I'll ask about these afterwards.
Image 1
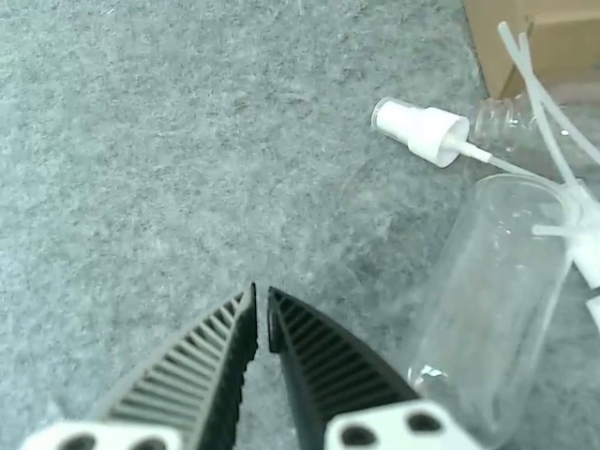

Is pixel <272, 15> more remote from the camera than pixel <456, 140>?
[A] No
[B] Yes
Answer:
B
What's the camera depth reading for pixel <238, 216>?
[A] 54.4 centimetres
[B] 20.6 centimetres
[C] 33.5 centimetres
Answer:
B
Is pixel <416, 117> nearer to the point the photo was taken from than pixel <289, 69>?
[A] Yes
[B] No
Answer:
A
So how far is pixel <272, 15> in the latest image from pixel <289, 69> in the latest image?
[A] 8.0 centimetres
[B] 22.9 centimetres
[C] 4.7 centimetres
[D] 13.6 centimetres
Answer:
C
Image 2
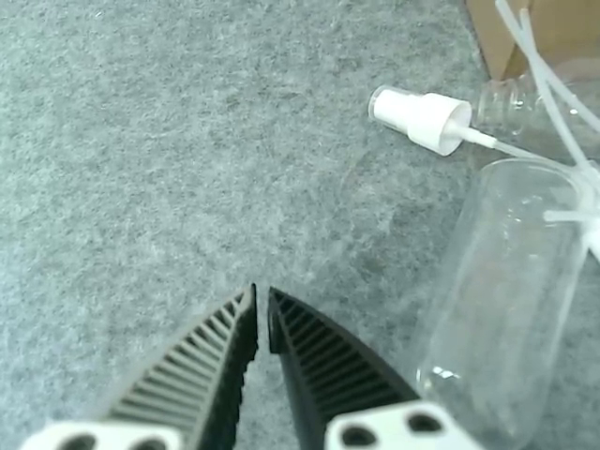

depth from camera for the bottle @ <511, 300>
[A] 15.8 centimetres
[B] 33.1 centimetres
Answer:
A
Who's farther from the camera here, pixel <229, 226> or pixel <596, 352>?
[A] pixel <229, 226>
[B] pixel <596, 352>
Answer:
A
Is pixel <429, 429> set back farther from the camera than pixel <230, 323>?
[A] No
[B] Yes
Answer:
A
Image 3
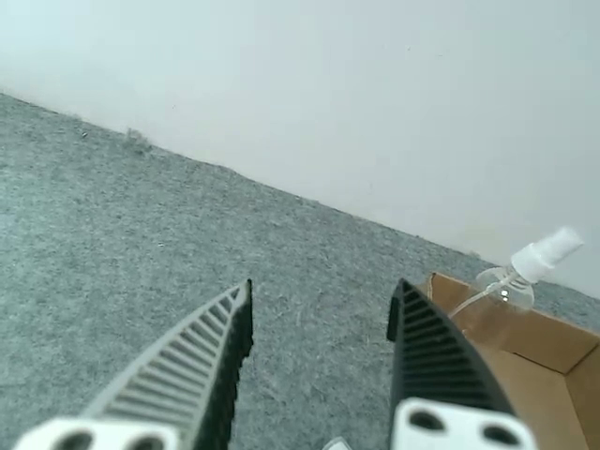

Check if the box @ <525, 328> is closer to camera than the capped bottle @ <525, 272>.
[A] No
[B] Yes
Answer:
A
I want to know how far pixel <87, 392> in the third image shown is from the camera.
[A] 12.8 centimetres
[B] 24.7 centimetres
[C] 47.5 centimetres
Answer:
B
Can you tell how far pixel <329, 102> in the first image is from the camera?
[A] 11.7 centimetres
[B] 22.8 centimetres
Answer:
B
